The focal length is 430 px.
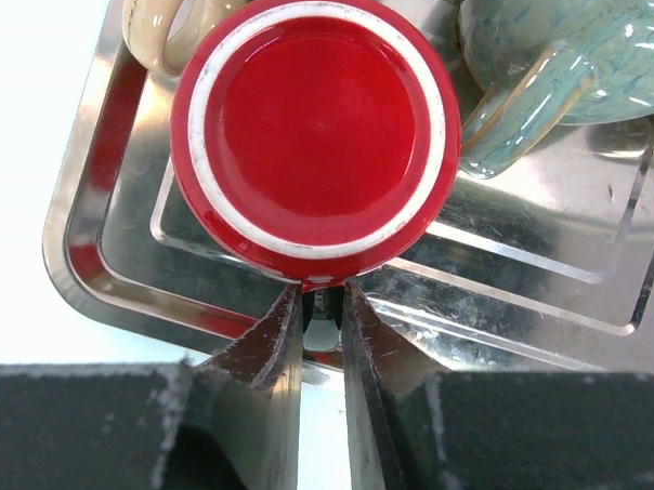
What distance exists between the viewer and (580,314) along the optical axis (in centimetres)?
20.9

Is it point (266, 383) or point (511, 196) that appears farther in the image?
point (511, 196)

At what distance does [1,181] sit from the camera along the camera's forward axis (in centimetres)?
19.4

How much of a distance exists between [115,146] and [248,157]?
0.10 m

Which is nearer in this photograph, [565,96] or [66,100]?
[565,96]

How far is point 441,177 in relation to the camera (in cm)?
12.2

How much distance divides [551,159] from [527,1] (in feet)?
0.30

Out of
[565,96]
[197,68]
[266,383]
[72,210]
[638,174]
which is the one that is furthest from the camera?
[638,174]

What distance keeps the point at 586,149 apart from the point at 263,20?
0.17m

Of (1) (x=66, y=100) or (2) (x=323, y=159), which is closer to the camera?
(2) (x=323, y=159)

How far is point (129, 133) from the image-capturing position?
0.637ft

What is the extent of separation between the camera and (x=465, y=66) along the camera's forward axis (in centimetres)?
20.2

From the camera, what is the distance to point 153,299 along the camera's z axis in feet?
0.64

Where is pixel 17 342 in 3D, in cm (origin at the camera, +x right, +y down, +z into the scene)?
(-14.6, 4.6, 19.7)

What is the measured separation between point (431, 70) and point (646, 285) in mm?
173

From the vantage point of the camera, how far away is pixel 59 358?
0.20m

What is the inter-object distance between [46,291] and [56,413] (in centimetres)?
19.9

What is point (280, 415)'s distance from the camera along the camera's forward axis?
68 mm

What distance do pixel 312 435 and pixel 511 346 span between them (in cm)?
10.7

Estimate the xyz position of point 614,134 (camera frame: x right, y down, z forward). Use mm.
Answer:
(142, -55, 207)

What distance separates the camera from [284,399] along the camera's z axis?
0.228 ft

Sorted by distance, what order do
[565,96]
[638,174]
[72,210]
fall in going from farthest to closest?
[638,174], [72,210], [565,96]

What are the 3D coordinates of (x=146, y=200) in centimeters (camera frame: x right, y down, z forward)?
(-8.4, -2.1, 19.6)
